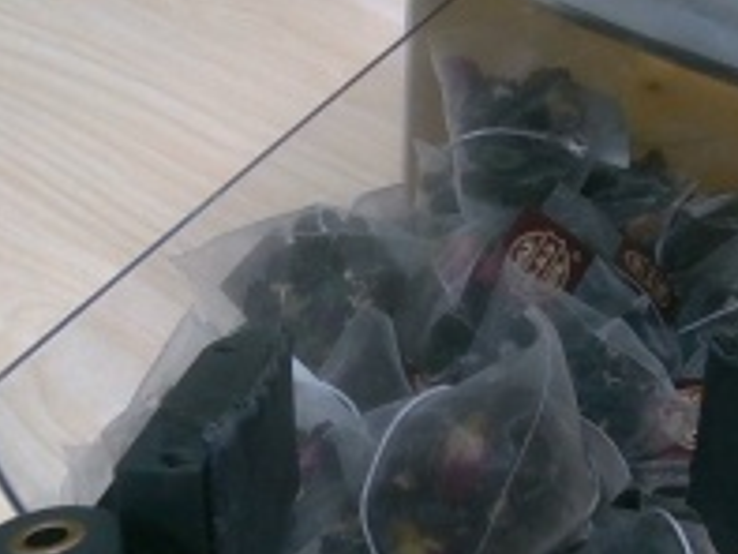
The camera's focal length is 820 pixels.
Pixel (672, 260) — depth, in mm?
around 183 mm

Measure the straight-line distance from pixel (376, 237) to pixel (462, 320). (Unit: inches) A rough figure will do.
around 1 in

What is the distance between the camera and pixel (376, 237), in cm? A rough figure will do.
around 18 cm

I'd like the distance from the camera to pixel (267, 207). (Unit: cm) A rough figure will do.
around 18 cm

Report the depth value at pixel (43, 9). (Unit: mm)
around 390 mm

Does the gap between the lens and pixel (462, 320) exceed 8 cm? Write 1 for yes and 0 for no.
1

